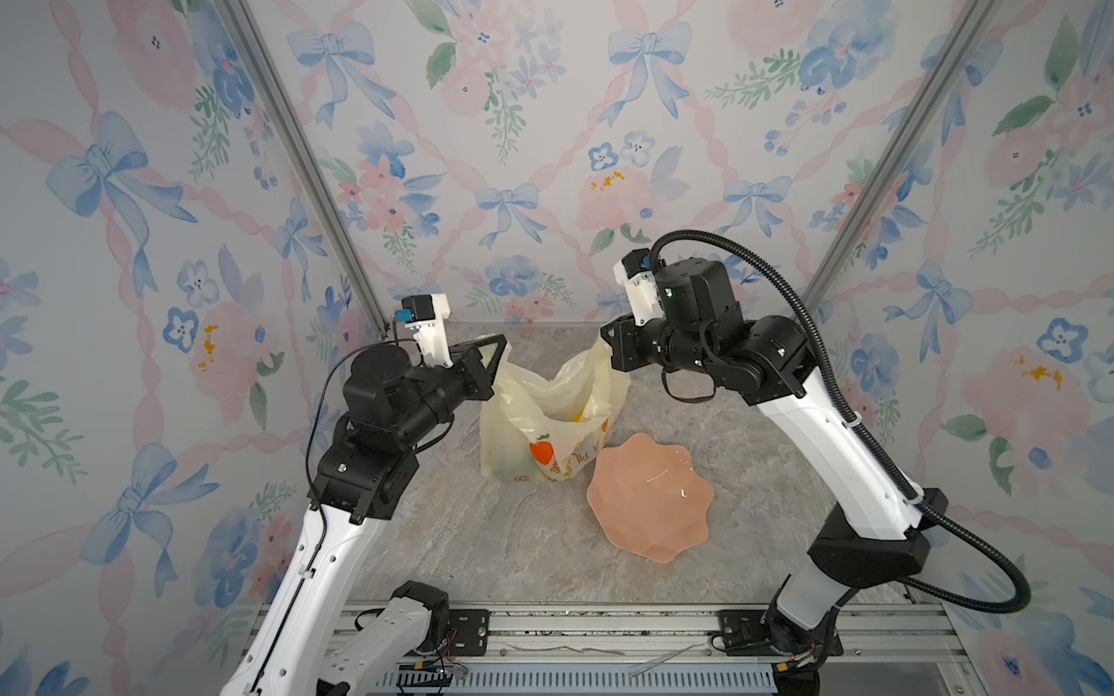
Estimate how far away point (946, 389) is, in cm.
78.5
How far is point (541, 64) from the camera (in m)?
0.802
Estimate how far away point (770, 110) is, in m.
0.858
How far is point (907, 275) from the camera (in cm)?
89.2
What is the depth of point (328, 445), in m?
1.009
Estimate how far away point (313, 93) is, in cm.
82.3
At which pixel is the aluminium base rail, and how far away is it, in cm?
(535, 649), 74.4 cm
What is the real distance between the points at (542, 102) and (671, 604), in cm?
98.6
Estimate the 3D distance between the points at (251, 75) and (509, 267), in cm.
60.7
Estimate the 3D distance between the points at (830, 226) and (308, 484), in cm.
118.7
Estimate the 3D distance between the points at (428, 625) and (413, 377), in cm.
42.0
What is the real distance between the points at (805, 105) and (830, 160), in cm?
14.4
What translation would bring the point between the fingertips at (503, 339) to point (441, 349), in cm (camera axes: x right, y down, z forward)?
-6.3, 1.9, -8.7
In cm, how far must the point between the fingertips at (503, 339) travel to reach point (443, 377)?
12.0
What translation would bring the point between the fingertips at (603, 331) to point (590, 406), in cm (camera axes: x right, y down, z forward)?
-1.2, 12.1, 10.8
